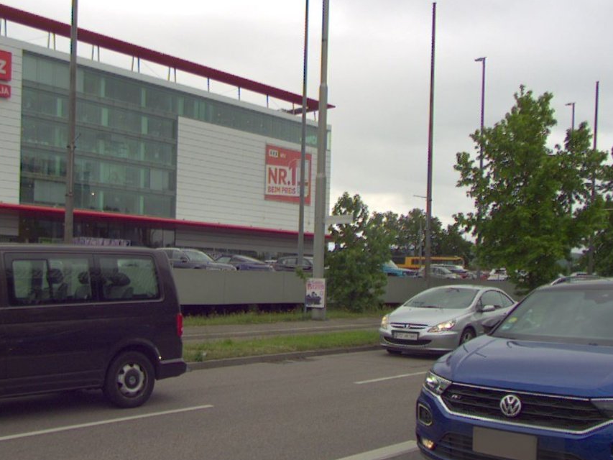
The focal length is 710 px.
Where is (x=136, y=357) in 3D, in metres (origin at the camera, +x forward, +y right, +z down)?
(8.38, -2.04, 1.49)

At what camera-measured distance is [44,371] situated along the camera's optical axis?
7457 mm

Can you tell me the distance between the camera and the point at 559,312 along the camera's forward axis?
281 inches

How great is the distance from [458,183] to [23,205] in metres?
49.2

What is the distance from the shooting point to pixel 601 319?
7794mm

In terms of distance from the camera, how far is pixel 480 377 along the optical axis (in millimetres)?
5121

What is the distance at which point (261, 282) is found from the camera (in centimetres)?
2883

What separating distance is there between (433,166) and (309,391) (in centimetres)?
1974

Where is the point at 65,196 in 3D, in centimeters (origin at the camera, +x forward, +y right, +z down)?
(1594, -555, -79)

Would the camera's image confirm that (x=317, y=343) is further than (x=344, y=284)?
No

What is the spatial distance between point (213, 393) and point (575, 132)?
1218 inches

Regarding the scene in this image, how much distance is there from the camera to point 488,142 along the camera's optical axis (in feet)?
124

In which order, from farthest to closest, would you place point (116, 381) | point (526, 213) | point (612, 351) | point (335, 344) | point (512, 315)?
point (526, 213), point (335, 344), point (116, 381), point (512, 315), point (612, 351)

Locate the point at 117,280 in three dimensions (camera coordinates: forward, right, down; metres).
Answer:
(8.78, -2.38, 0.60)

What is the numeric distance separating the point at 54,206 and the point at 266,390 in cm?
6915

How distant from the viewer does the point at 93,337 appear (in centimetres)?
790

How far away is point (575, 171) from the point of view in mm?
36820

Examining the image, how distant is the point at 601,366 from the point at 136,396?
5262mm

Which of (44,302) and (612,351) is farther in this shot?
(44,302)

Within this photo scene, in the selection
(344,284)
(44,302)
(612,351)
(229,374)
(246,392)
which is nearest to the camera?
(612,351)

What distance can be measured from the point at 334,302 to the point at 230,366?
1414 cm

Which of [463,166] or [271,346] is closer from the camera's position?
[271,346]

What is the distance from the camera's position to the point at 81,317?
25.7ft
